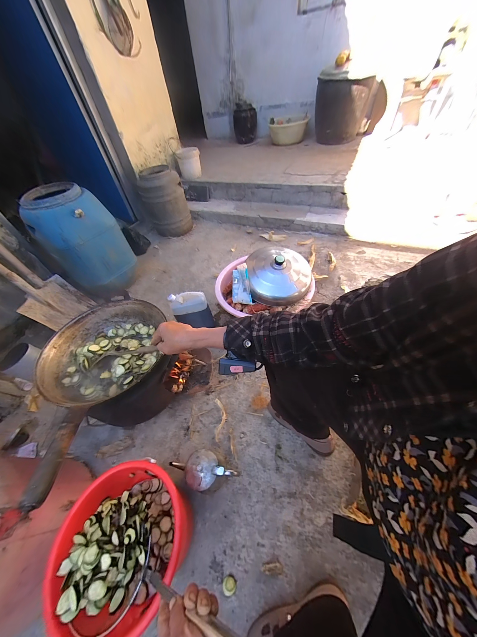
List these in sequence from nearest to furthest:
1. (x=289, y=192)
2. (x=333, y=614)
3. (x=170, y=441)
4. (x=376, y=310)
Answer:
(x=376, y=310), (x=333, y=614), (x=170, y=441), (x=289, y=192)

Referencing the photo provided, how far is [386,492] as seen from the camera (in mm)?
218

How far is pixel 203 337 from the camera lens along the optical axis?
0.38m

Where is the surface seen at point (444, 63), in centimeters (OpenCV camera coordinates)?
(156.5, -194.0, 156.0)

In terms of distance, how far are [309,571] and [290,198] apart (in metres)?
1.87

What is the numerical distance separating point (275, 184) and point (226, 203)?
428 mm

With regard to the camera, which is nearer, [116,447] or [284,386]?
[284,386]

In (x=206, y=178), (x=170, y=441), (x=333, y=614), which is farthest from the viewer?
(x=206, y=178)

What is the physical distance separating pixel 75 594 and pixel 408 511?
0.54m

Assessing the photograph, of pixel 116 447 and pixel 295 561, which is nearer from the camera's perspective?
pixel 295 561

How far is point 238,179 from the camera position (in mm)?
1711

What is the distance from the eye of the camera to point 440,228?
3.962ft

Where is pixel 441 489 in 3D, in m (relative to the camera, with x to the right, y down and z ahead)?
(0.166, 0.139, 0.167)

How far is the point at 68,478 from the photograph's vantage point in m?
0.60

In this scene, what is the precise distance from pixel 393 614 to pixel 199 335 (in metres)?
0.46

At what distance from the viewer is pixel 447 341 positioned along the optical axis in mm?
168

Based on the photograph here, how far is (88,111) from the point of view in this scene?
1250 mm

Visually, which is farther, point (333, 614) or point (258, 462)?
point (258, 462)

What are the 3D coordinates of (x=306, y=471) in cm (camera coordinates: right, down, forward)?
(20.5, 46.1, 61.9)

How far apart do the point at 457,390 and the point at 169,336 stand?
390 mm

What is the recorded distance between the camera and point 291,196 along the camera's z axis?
5.091 feet

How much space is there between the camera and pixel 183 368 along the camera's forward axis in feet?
2.29

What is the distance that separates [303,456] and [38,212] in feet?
4.62
